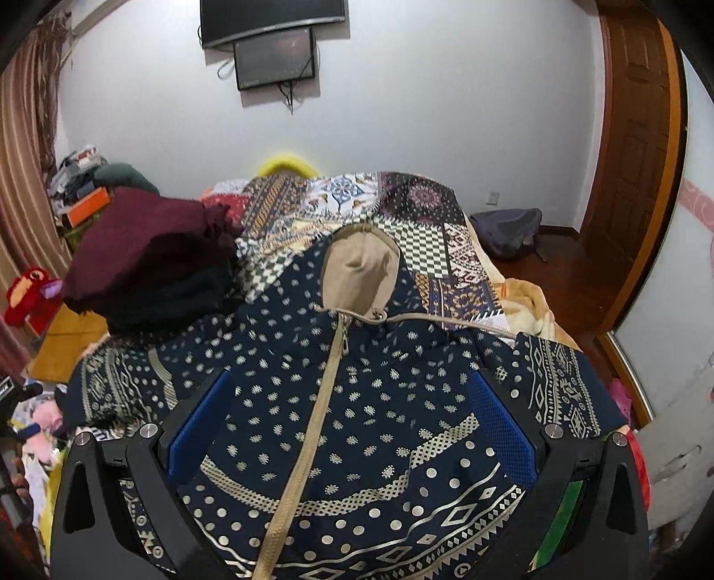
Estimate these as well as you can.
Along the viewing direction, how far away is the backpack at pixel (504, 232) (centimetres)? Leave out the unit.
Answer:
130.7
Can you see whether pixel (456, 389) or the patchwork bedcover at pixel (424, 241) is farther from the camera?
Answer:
patchwork bedcover at pixel (424, 241)
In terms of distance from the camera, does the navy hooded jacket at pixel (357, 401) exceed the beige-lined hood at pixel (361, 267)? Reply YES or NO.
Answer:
NO.
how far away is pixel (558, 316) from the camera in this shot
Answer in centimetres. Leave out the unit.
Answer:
107.2
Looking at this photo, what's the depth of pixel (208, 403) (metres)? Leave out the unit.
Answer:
0.084
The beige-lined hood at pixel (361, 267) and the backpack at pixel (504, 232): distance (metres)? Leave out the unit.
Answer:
1.280
